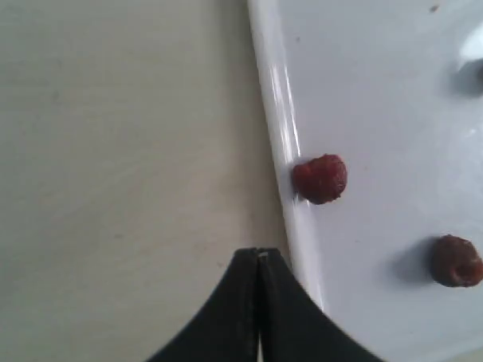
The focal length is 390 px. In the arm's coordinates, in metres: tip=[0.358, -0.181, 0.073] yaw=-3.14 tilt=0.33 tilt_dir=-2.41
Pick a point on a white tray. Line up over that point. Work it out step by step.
White tray: pixel (367, 80)
Going straight down, the gripper lands at: (212, 209)
Gap right in the picture ≈ 0.091 m
Gap up in the picture ≈ 0.070 m
Picture right, in the arm's axes = (cos(yaw), sin(yaw)) = (cos(-3.14), sin(-3.14)) = (-1.000, -0.002)
Picture up, in the arm's axes = (-sin(yaw), cos(yaw)) = (0.002, -1.000)
Move = gap right * picture right + gap up * picture up = 0.091 * (-1.000, -0.002) + 0.070 * (0.002, -1.000) = (-0.091, -0.070) m
Goal = tip + move = (0.358, -0.181) + (-0.091, -0.070) = (0.267, -0.251) m
Length of the move = sqrt((-0.091)^2 + (-0.070)^2) = 0.115 m
Lined up already (within 0.02 m)? 0.115 >= 0.02, so no
